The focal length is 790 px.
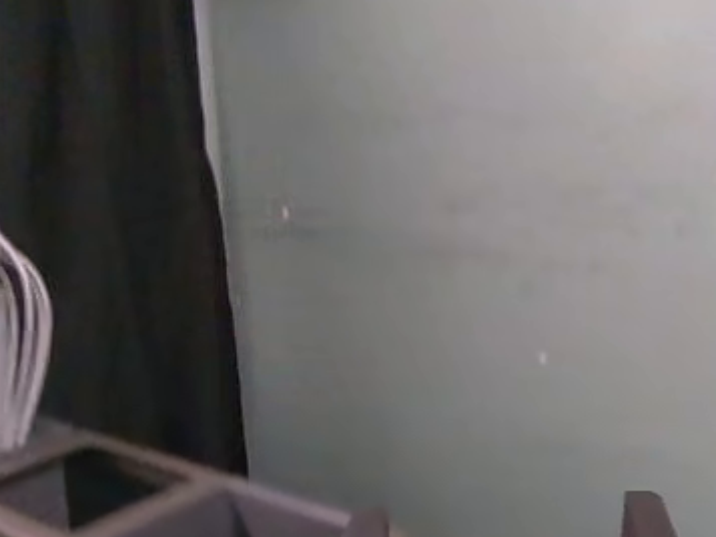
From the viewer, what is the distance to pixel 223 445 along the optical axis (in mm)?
982

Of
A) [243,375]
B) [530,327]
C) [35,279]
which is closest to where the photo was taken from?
[35,279]

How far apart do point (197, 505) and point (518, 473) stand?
2.002 ft

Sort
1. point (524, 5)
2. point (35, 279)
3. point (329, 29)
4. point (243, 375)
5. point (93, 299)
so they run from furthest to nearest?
point (243, 375), point (93, 299), point (329, 29), point (524, 5), point (35, 279)

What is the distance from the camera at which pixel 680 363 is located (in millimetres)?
685

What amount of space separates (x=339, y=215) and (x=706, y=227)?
395 millimetres

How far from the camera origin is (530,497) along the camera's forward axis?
2.637 feet

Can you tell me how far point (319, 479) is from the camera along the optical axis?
3.173 feet

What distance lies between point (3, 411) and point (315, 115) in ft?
2.01

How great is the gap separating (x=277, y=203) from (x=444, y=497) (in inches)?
15.01

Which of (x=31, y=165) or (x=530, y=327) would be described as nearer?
(x=530, y=327)

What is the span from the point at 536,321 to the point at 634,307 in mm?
100

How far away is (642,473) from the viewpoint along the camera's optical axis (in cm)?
72.6

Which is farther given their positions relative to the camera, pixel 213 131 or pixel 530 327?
pixel 213 131

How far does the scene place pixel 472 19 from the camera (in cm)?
74.4

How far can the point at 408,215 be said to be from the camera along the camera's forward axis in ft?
2.72

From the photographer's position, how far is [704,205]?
647 millimetres

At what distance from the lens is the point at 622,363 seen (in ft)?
2.35

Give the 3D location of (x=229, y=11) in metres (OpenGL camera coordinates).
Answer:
(-0.147, 0.299, -0.923)

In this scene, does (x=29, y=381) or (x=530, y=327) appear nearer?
(x=29, y=381)

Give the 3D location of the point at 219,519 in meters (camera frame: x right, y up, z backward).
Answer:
(-0.043, -0.079, -0.257)

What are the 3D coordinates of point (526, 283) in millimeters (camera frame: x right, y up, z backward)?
(165, -15, -762)

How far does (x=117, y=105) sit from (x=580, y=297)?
0.55 metres
